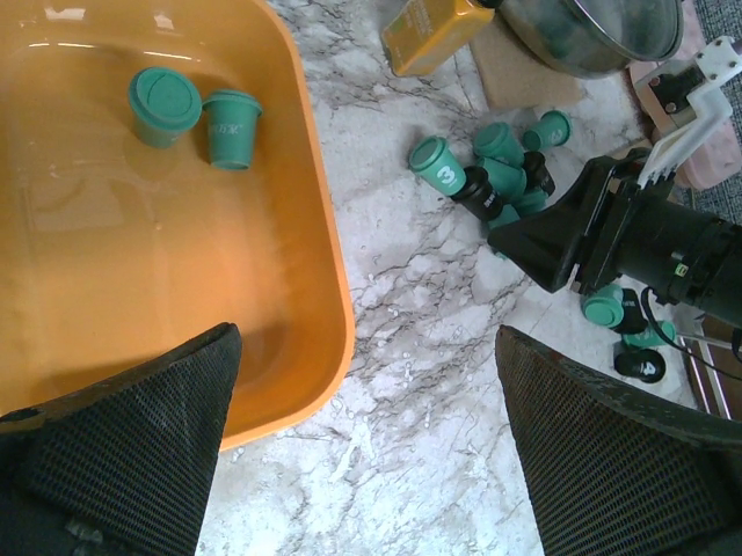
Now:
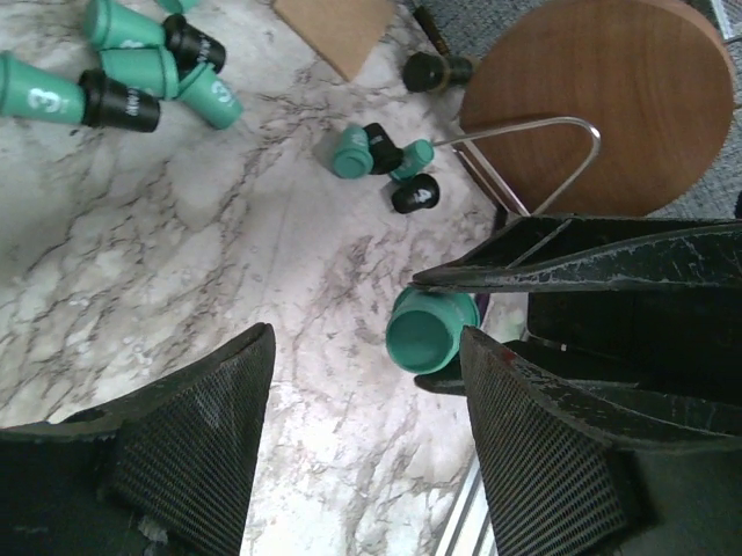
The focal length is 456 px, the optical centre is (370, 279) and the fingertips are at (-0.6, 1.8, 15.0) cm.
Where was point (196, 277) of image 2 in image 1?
[462, 336]
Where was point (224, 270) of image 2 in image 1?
[481, 342]
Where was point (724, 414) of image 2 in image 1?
out of view
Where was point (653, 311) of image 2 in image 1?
out of view
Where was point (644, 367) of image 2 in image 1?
out of view
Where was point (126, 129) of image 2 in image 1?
[473, 212]
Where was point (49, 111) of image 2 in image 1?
[443, 182]
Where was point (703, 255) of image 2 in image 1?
out of view
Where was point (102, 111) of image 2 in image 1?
[472, 197]
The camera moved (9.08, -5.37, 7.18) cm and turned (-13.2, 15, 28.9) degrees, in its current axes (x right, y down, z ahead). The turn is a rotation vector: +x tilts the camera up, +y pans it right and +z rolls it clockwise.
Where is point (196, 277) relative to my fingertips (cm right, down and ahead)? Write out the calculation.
In image 1: (462, 336)
Lens distortion: small
Without the rotation = (462, 336) rotated by (13.2, -15, -28.9) degrees = (336, 213)
Disparity in x = 336 - 196 = 140 px
Pixels from centre = 336 - 370 = -34 px
Depth = (focal length * move right - pixels from centre * move ahead) / disparity = (456 * 9.08 - (-34) * 7.18) / 140 = (4140.48 - (-244.12)) / 140 = 4384.6 / 140 = 31.3 cm
Right of the camera = (x - centre x) * depth / focal length = (196 - 370) * 31.3 / 456 = -11.9 cm
Down from the camera = (y - centre y) * depth / focal length = (277 - 279) * 31.3 / 456 = -0.1 cm
Offset = (right, down, depth) - fingertips = (-11.9, -0.1, 31.3) - (-0.6, 1.8, 15.0) = (-11.3, -1.9, 16.3) cm
Would closing now pinch that exact spot? no
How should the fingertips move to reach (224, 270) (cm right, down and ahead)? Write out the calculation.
In image 1: (481, 342)
Lens distortion: small
Without the rotation = (481, 342) rotated by (13.2, -15, -28.9) degrees = (354, 209)
Disparity in x = 354 - 224 = 130 px
Pixels from centre = 354 - 370 = -16 px
Depth = (focal length * move right - pixels from centre * move ahead) / disparity = (456 * 9.08 - (-16) * 7.18) / 130 = (4140.48 - (-114.88)) / 130 = 4255.36 / 130 = 32.7 cm
Right of the camera = (x - centre x) * depth / focal length = (224 - 370) * 32.7 / 456 = -10.5 cm
Down from the camera = (y - centre y) * depth / focal length = (270 - 279) * 32.7 / 456 = -0.6 cm
Offset = (right, down, depth) - fingertips = (-10.5, -0.6, 32.7) - (-0.6, 1.8, 15.0) = (-9.9, -2.4, 17.7) cm
Would closing now pinch that exact spot? no
